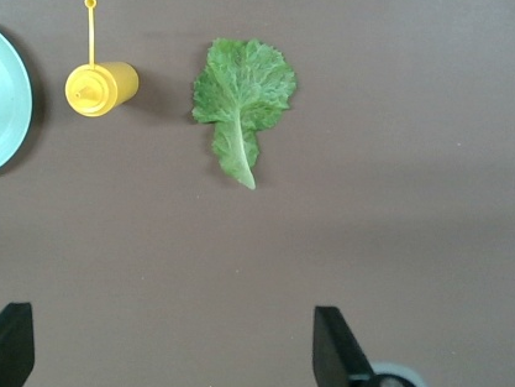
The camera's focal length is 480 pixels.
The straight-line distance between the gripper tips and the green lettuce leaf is forty-one centimetres.
